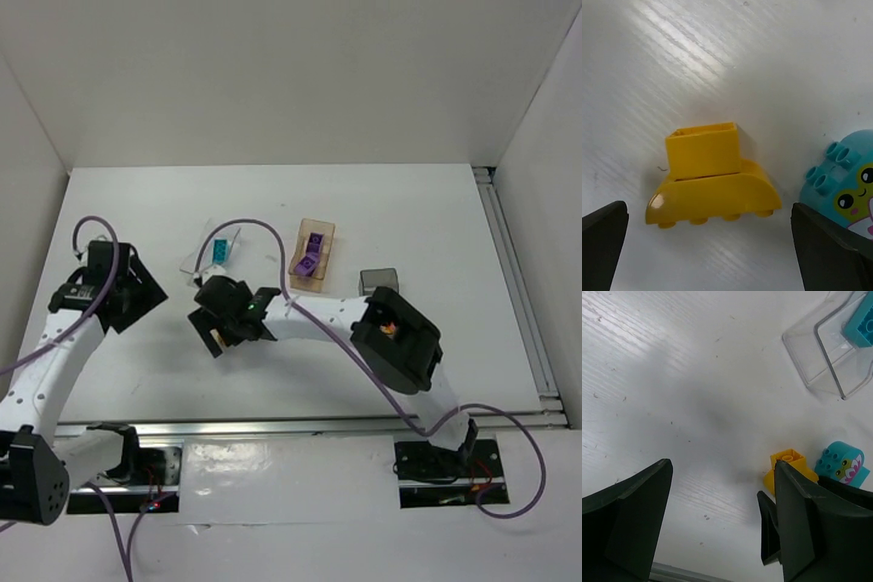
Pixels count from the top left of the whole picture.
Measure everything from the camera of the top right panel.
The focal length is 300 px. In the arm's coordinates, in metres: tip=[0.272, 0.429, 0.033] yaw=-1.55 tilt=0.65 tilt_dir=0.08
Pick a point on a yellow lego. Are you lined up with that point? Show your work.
Yellow lego: pixel (709, 177)
Going straight down, the gripper lands at: (707, 208)
Gap right in the image: about 0.002 m
Gap up in the image: about 0.020 m
Image right, in the arm's axes = (cos(yaw), sin(yaw)) = (cos(-1.55), sin(-1.55)) = (0.021, -1.000)
Image up, in the arm's axes = (-sin(yaw), cos(yaw)) = (1.000, 0.021)
Move = gap right * image right + gap up * image up = 0.002 * (0.021, -1.000) + 0.020 * (1.000, 0.021) = (0.020, -0.002) m
Target = tip + move = (0.272, 0.429) + (0.020, -0.002) = (0.292, 0.427) m
Distance to move = sqrt(0.020^2 + (-0.002)^2) = 0.02010 m
Lined up (within 0.02 m)? 0.02010 >= 0.02, so no
